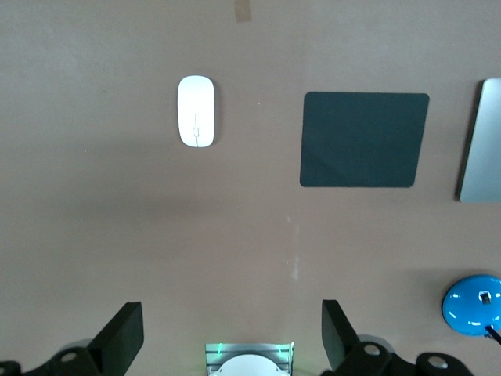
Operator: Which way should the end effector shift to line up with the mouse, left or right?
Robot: left
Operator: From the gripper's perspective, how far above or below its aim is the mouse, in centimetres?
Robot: 19.4 up
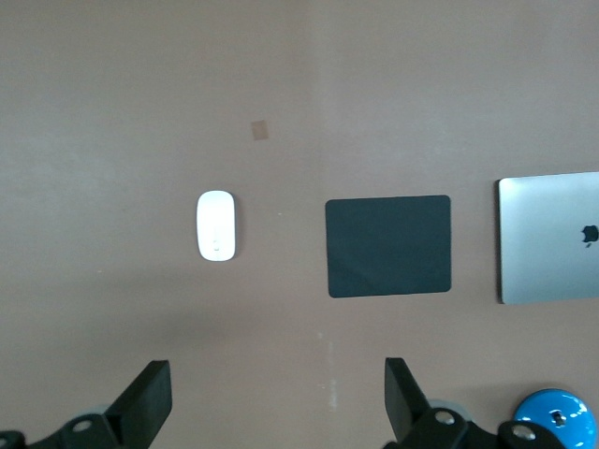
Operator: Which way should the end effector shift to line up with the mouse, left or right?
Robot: left
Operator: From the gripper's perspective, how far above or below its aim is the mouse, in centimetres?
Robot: 6.6 up
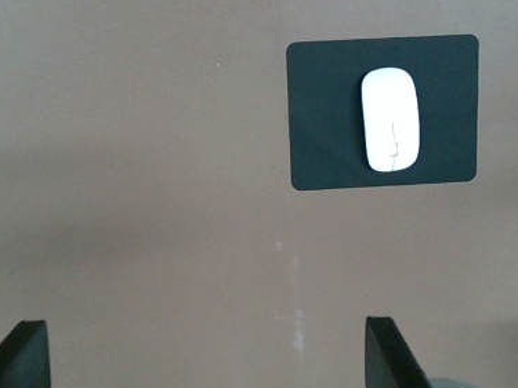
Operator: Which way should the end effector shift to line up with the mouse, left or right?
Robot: right
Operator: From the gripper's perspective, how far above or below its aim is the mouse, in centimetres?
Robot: 3.9 up
